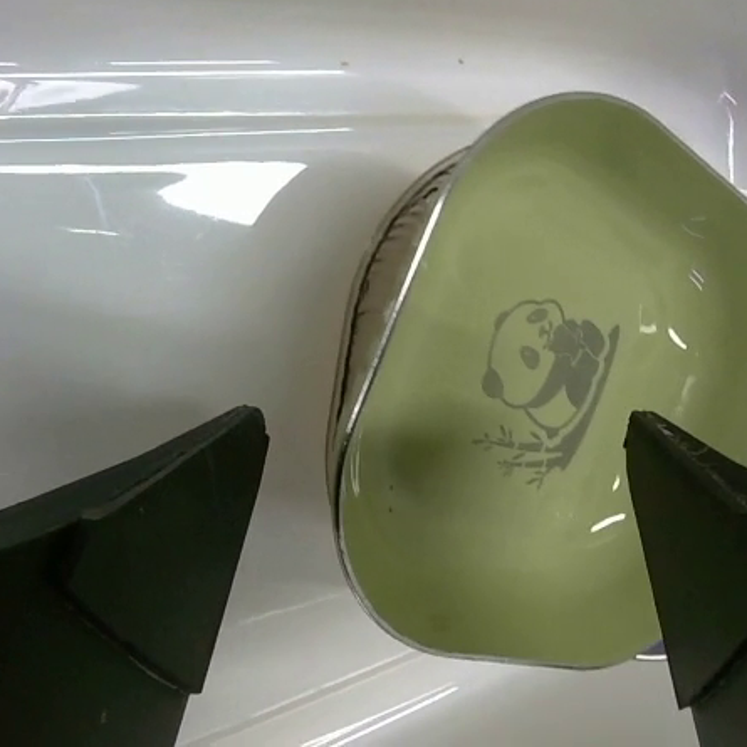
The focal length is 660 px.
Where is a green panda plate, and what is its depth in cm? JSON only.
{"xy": [569, 277], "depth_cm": 19.5}
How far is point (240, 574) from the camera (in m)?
0.221
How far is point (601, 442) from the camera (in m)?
0.217
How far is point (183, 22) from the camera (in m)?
0.181
